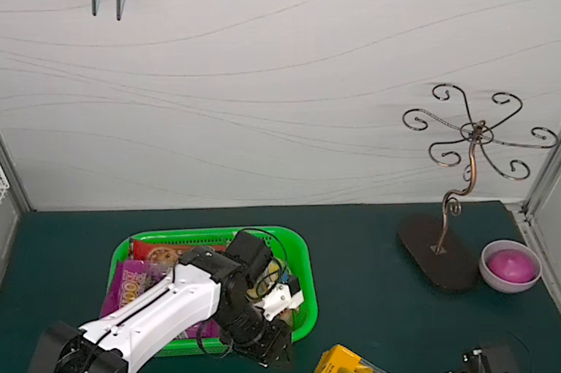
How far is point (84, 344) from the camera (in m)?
0.526
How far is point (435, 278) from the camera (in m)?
1.101
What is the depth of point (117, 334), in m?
0.533
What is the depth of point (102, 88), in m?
1.038
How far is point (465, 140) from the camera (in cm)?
91.0
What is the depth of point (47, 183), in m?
1.233
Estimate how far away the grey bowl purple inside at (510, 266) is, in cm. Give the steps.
Opposite edges: (478, 266), (542, 266)
True span ~ 12.4 cm
Span in pixels = 542 - 478 = 64 px
Focal length ~ 530 px
Depth = focal length * true span / span in pixels = 530 * 12.4 / 64 = 102.7 cm
